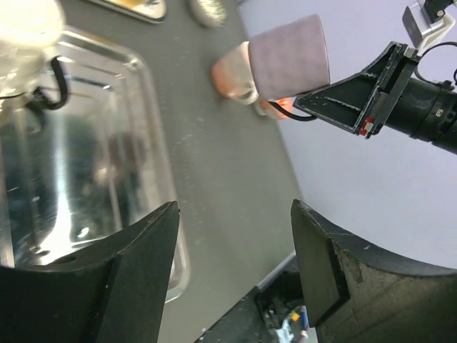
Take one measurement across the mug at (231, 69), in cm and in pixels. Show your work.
Real size ≈ 9.5 cm
Edges: (228, 52), (238, 101)
Apparent size = √((238 − 228)² + (101 − 52)²) = 50 px
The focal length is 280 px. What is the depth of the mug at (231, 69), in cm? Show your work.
Distance from the camera = focal length × real size ÷ apparent size = 280 × 9.5 ÷ 50 = 53.2 cm
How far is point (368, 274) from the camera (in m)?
0.06
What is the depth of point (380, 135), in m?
0.69
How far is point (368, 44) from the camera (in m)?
0.68
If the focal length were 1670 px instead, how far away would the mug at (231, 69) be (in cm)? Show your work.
Distance from the camera = focal length × real size ÷ apparent size = 1670 × 9.5 ÷ 50 = 317.3 cm
